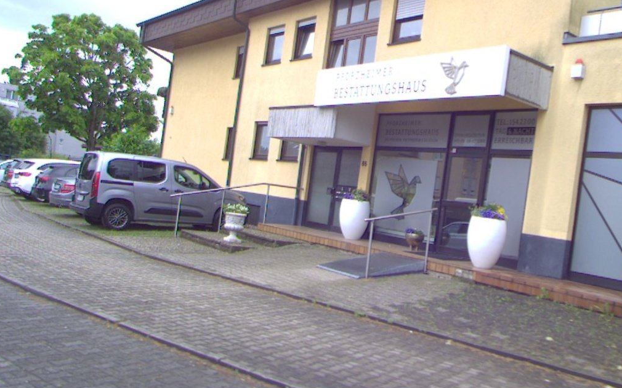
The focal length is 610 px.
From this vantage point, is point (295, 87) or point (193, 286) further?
point (295, 87)

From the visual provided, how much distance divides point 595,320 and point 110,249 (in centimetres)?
891

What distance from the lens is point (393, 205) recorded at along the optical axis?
1371 cm

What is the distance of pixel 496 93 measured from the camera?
9.54 m

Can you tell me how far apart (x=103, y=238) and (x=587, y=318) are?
985 cm

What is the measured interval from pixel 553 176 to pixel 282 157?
910 centimetres

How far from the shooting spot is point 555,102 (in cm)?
1022

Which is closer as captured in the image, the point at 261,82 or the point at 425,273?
the point at 425,273

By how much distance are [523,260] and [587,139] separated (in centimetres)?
229

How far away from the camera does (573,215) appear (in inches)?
384

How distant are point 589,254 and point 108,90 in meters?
33.2

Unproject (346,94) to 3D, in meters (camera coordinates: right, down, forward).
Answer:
(0.77, -2.03, 12.88)

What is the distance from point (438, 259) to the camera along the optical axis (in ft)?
35.8

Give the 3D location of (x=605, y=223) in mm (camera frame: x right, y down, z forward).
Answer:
(4776, 455, 9334)

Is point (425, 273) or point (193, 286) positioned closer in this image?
point (193, 286)

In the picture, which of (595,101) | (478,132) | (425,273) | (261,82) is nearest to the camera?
(595,101)

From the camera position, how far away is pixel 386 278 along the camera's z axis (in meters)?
9.95

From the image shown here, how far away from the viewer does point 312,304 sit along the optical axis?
811 cm

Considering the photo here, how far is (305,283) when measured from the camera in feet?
31.1

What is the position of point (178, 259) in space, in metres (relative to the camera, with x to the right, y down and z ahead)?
(-2.30, 1.13, 11.14)

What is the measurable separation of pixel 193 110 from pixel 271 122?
10.1 metres

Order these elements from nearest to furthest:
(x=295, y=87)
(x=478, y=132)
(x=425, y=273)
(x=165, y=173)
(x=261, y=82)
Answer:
(x=425, y=273) < (x=478, y=132) < (x=165, y=173) < (x=295, y=87) < (x=261, y=82)

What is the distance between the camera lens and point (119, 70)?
121 feet
